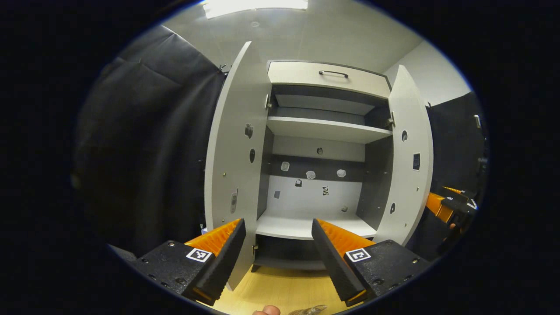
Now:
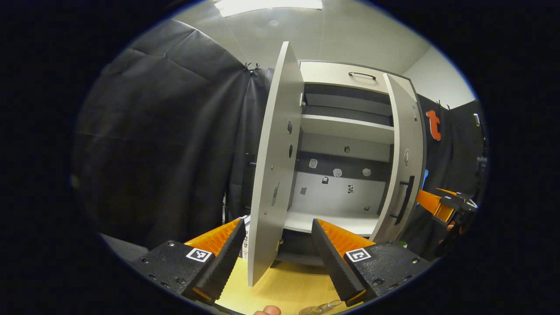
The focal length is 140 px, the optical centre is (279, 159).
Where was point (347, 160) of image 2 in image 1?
[321, 162]
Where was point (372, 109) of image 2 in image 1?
[345, 108]
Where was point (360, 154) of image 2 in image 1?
[334, 155]
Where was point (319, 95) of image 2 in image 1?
[289, 96]
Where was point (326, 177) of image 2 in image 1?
[299, 180]
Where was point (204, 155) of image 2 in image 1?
[176, 161]
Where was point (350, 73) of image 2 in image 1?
[320, 72]
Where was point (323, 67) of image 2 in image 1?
[293, 67]
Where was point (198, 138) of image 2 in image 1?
[169, 144]
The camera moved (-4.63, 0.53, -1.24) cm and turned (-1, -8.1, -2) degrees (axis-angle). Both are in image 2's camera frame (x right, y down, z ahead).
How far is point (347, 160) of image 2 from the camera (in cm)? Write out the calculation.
Match in image 1: (321, 162)
Lens distortion: too large to triangulate
Depth ≈ 64.1 cm
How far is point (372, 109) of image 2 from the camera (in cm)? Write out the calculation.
Match in image 1: (345, 108)
Lens distortion: too large to triangulate
Depth ≈ 55.1 cm
